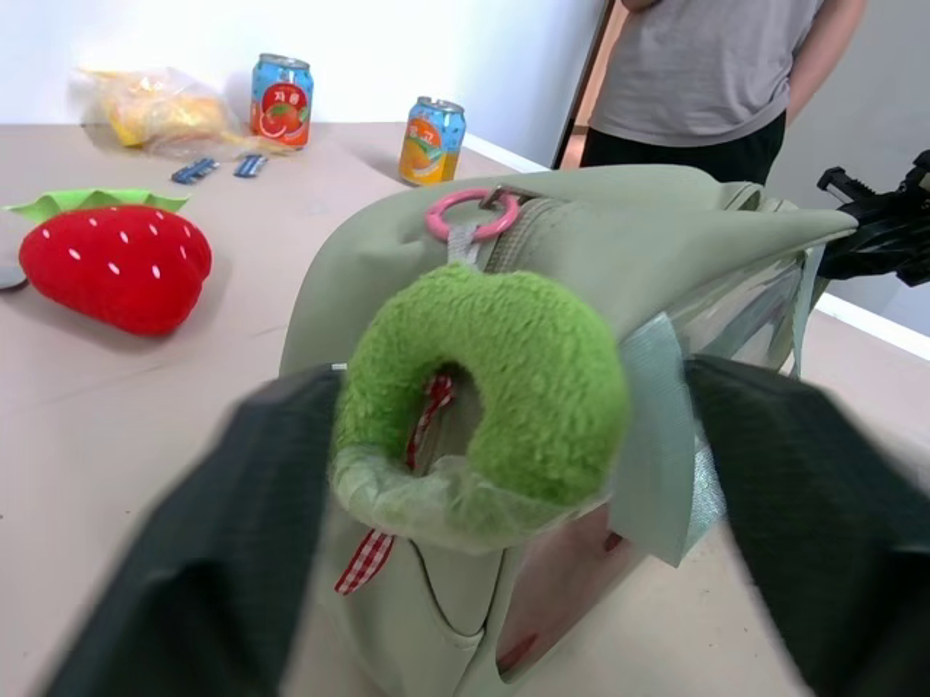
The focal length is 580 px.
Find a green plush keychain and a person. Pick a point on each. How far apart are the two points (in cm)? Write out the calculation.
Green plush keychain: pixel (509, 363), depth ≈ 9.4 cm
Person: pixel (712, 74), depth ≈ 115.5 cm
Gap in the image plane ≈ 73.1 cm
Depth gap = 115.5 - 9.4 = 106.1 cm
Distance = √(gap in the image plane² + depth gap²) = √(73.1² + 106.1²) = 128.8 cm
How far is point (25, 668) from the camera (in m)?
0.17
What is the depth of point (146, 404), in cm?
27.5
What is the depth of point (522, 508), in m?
0.09
